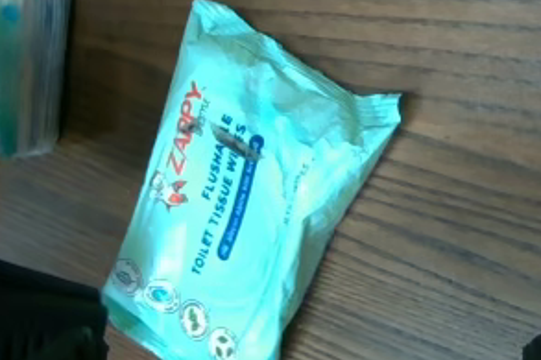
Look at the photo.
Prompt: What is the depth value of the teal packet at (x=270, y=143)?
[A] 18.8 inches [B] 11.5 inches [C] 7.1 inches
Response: C

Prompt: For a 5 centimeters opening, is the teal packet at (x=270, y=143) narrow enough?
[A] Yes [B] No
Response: B

